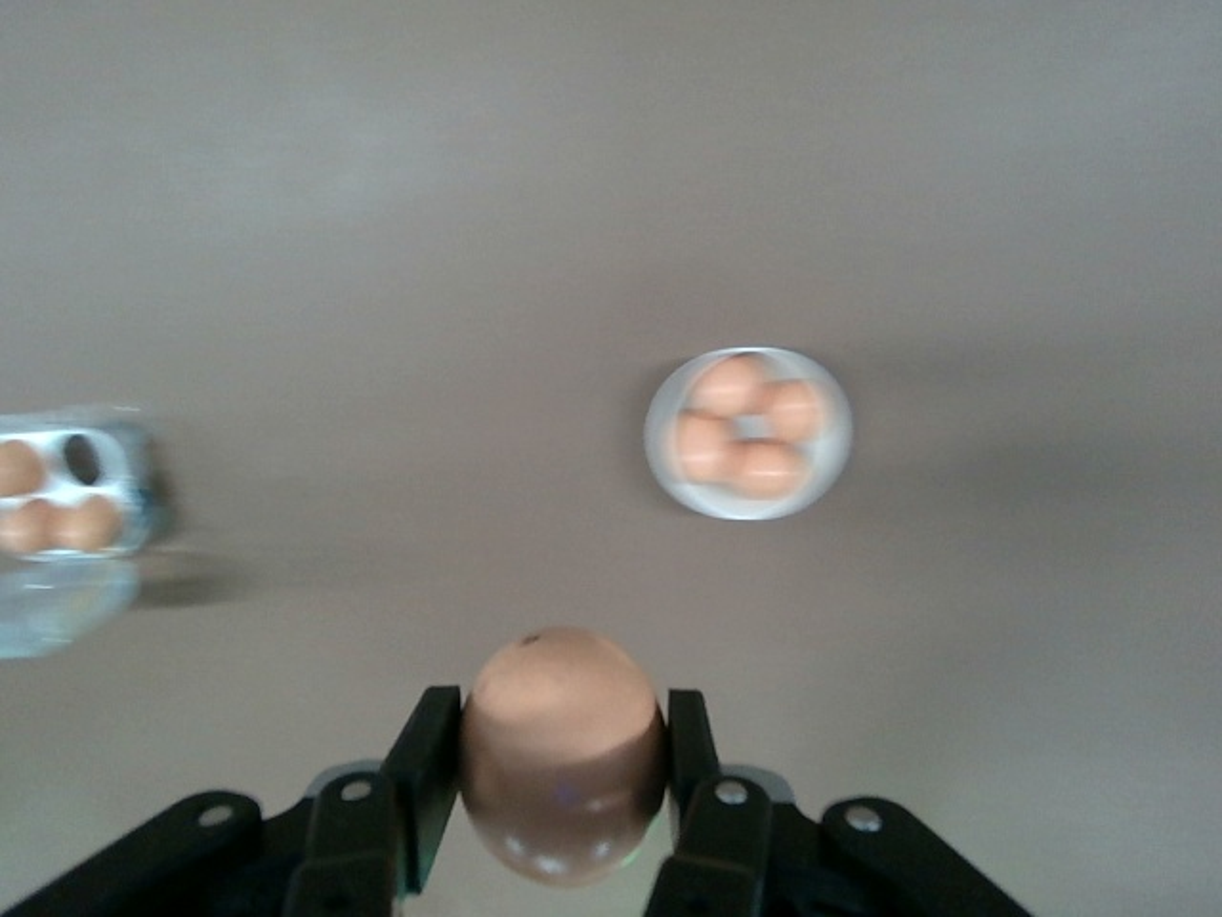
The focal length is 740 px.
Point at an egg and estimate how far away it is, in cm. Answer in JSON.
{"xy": [23, 472], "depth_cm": 50.9}
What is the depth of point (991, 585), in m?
0.565
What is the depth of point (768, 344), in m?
0.515
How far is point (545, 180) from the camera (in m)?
0.487
